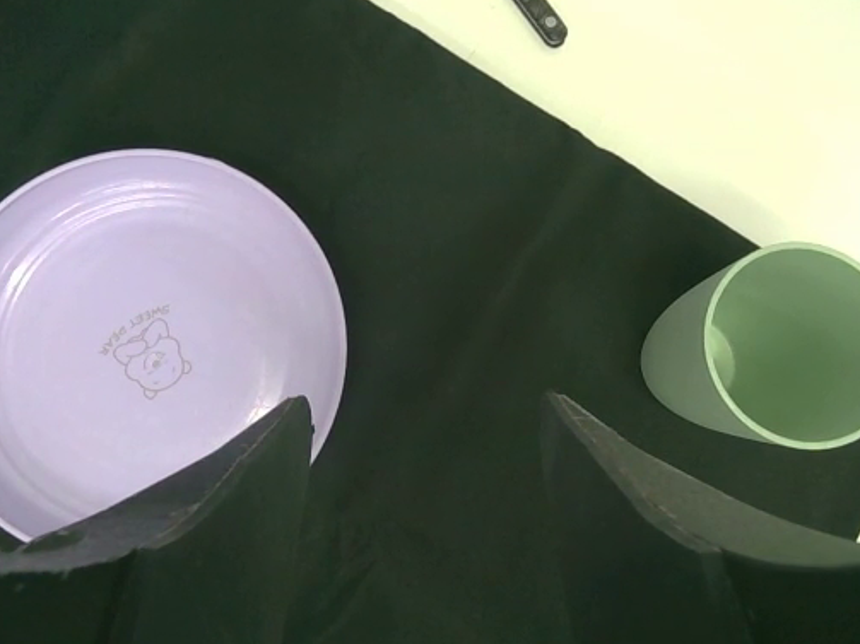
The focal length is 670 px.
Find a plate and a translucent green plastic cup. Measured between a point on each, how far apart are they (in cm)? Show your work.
Plate: at (141, 301), depth: about 33.7 cm
Translucent green plastic cup: at (782, 351), depth: about 31.5 cm
Offset across the image: about 31.4 cm
Depth offset = 33.7 - 31.5 = 2.2 cm
Straight-line distance = sqrt(offset across the image^2 + depth offset^2) = sqrt(31.4^2 + 2.2^2) = 31.5 cm
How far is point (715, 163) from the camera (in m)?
0.367
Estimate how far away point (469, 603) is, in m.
0.325
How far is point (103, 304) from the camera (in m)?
0.336
